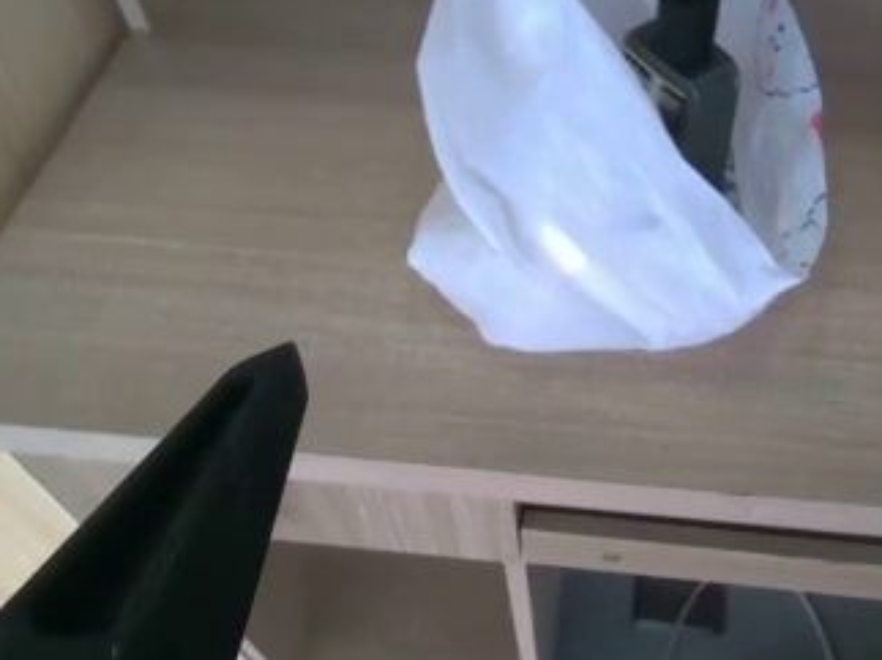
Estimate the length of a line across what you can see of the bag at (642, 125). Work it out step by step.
True size ≈ 21.2 cm
Edge pixels: (427, 125), (817, 125)
Apparent size = 817 - 427 = 390 px
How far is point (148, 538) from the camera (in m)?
0.10
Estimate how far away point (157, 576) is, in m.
0.09
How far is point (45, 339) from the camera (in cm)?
47.8
